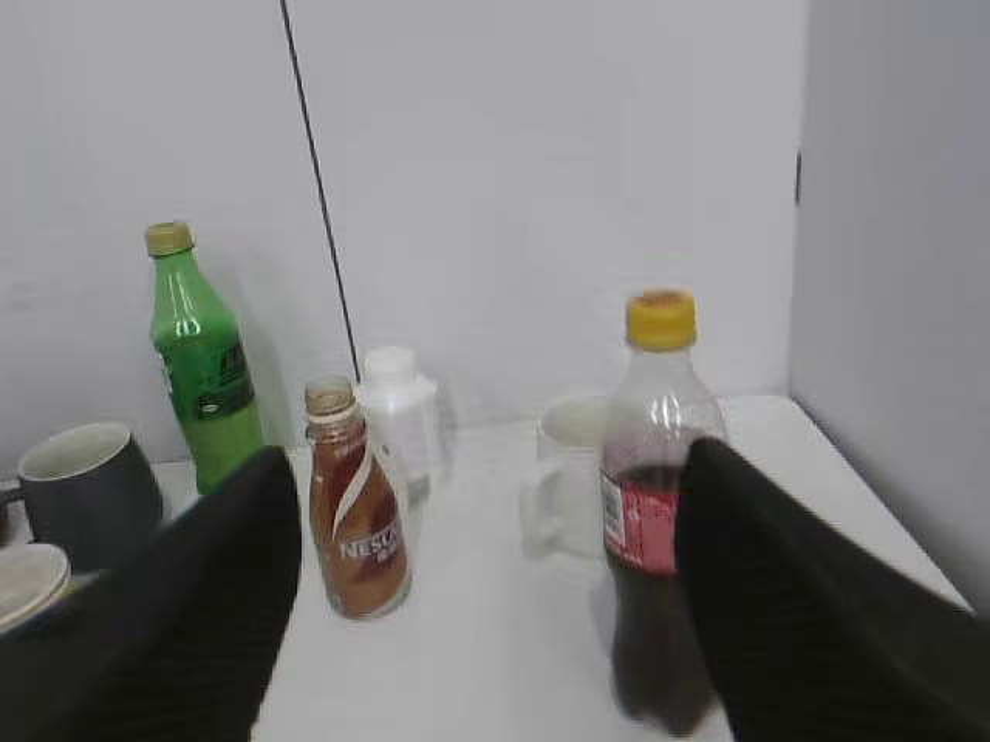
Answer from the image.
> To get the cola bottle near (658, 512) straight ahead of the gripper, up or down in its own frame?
down
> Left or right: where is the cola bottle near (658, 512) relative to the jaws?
right
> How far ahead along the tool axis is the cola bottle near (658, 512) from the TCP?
approximately 7.5 inches
